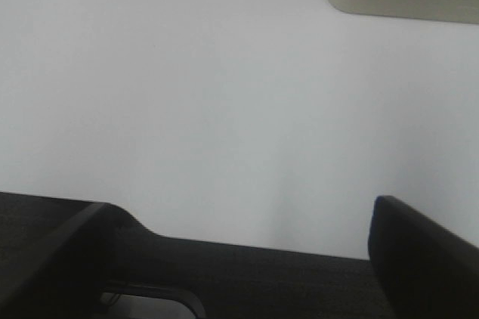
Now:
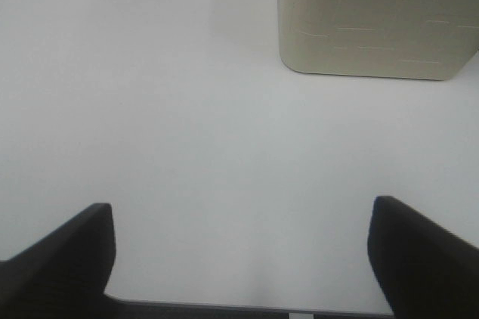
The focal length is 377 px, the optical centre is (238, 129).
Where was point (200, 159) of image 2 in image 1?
[234, 115]
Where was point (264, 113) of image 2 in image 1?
[302, 62]
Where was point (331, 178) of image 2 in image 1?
[364, 138]
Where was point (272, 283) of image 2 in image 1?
[298, 238]
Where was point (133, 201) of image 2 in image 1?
[172, 156]
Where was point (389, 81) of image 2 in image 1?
[446, 23]
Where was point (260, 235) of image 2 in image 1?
[289, 194]
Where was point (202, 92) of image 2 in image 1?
[236, 36]
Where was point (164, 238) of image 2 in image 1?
[202, 192]
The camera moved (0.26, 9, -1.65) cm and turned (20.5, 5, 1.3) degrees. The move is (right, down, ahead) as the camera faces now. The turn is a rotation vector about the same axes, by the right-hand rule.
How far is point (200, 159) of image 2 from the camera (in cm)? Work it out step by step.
Same point in image 1: (234, 115)
Lens distortion: small
With the camera's turn undone = (234, 115) rotated by (-20.5, -5, -1.3) degrees = (201, 255)
Parallax in y = 255 - 159 = 96 px
Pixels from centre = 255 - 129 = 126 px
Depth = (focal length · move down - pixels from centre · move ahead) / parallax = (377 · 9 - 126 · (-1.65)) / 96 = (3393 - (-207.9)) / 96 = 3600.9 / 96 = 37.5 cm
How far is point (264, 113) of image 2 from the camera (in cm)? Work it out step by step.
Same point in image 1: (302, 62)
Lens distortion: small
With the camera's turn undone = (302, 62) rotated by (-20.5, -5, -1.3) degrees = (268, 197)
Parallax in y = 197 - 113 = 84 px
Pixels from centre = 197 - 129 = 68 px
Depth = (focal length · move down - pixels from centre · move ahead) / parallax = (377 · 9 - 68 · (-1.65)) / 84 = (3393 - (-112.2)) / 84 = 3505.2 / 84 = 41.7 cm
